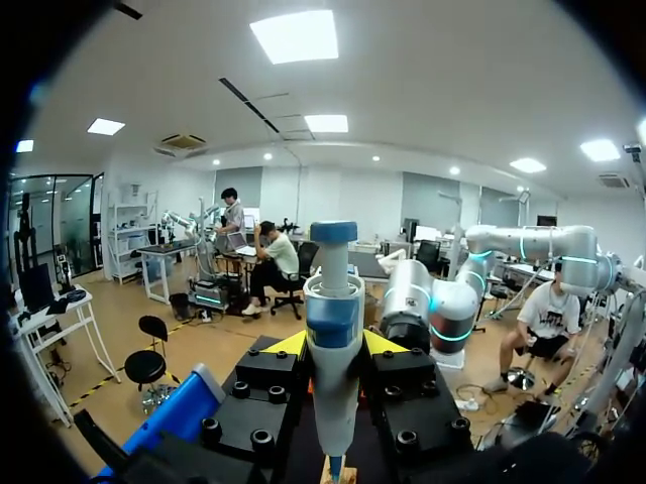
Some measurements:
Which of the surface at [423, 199] and the surface at [261, 325] is at the front, depth-wise? Tell me briefly. Answer: The surface at [261, 325].
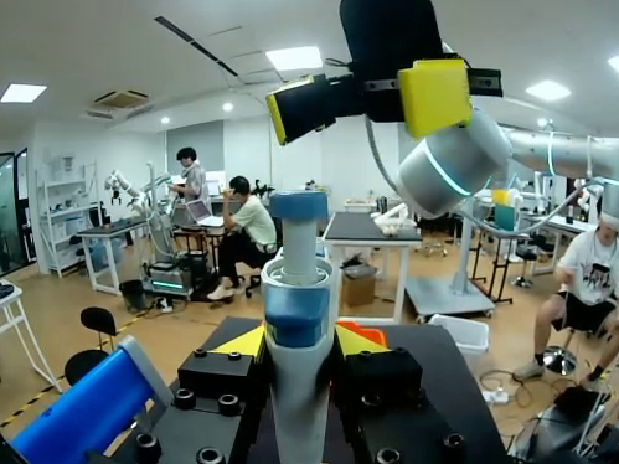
Which of the surface at [143, 60] and the surface at [432, 243] is at the front, depth-wise? Tell me briefly. Answer: The surface at [143, 60].
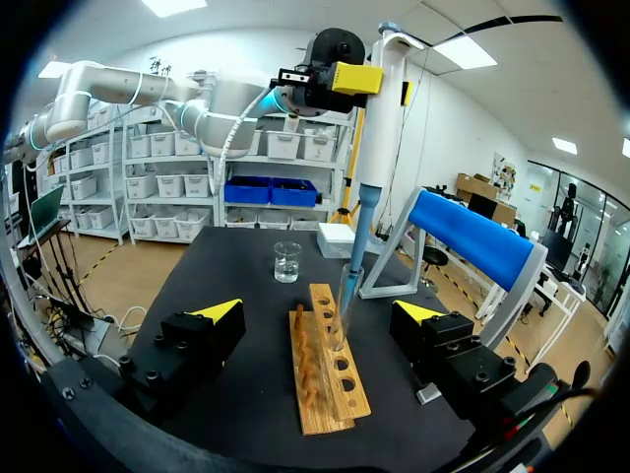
Which of the surface at [263, 81] and the surface at [417, 258] is at the front, depth-wise? Tell me briefly. Answer: The surface at [263, 81].
